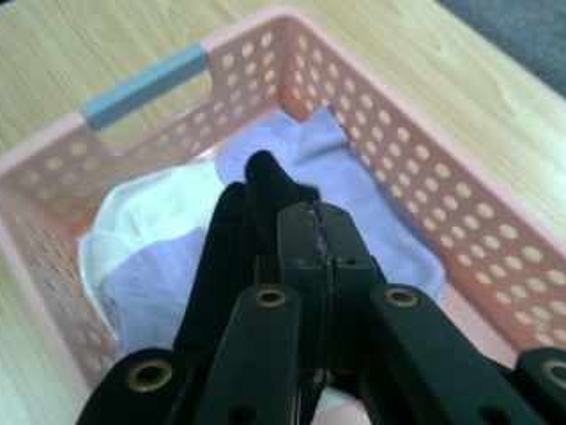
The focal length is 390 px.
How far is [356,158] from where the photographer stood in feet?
0.877

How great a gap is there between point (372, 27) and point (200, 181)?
0.695 feet

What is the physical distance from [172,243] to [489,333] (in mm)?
210

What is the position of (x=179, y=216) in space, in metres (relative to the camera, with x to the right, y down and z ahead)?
(-0.072, 0.003, 0.267)

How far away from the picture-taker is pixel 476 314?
245 mm

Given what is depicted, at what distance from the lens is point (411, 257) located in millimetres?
253

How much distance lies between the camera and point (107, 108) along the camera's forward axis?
8.38 inches

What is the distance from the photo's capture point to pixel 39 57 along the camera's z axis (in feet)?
1.093

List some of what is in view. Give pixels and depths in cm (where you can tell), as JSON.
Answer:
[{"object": "lavender cloth", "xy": [361, 177], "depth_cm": 26.5}, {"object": "white cloth", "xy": [158, 200], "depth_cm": 27.1}, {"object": "black cloth", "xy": [234, 257]}, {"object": "pink perforated basket", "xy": [513, 266], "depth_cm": 20.7}]

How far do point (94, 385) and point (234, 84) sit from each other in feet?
0.638

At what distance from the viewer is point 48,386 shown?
0.232 meters

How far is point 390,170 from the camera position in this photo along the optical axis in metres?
0.250

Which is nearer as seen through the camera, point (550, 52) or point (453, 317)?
point (453, 317)

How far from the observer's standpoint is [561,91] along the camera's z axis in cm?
108.1

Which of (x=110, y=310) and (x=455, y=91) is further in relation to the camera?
(x=455, y=91)

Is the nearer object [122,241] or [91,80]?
[122,241]

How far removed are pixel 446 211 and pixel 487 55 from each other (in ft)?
0.622

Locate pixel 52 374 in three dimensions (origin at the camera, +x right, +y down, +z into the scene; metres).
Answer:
(-0.143, 0.100, 0.234)
